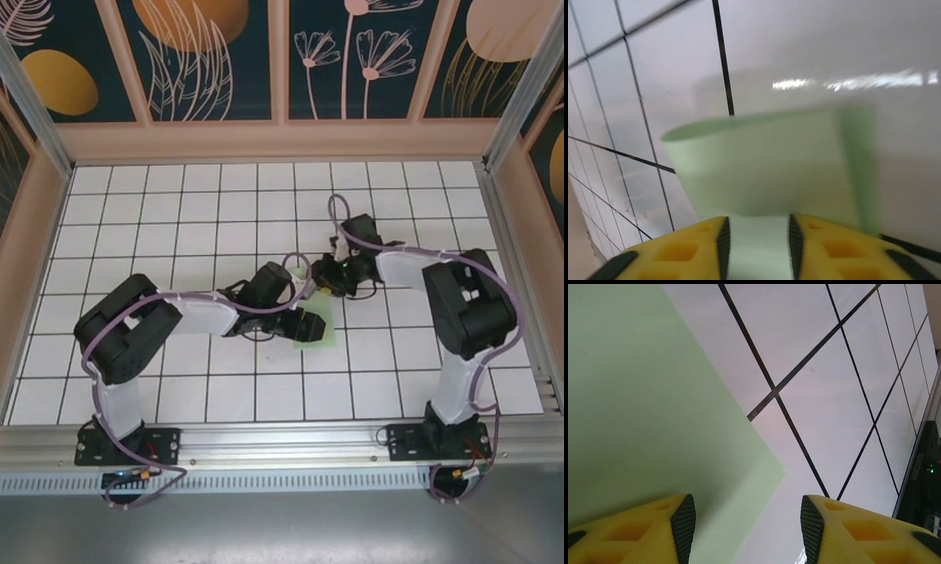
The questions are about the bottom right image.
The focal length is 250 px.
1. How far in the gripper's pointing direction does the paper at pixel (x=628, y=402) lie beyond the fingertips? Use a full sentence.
The approach depth from the fingertips to the paper at pixel (x=628, y=402) is about 1.1 cm.
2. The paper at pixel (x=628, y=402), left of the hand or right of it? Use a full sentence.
For alignment with the paper at pixel (x=628, y=402), the direction of travel is left.
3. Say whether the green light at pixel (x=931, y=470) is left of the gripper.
no
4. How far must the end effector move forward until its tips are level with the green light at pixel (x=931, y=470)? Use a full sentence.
The forward offset of the green light at pixel (x=931, y=470) from the gripper's fingertips along the approach axis is 16.7 cm.
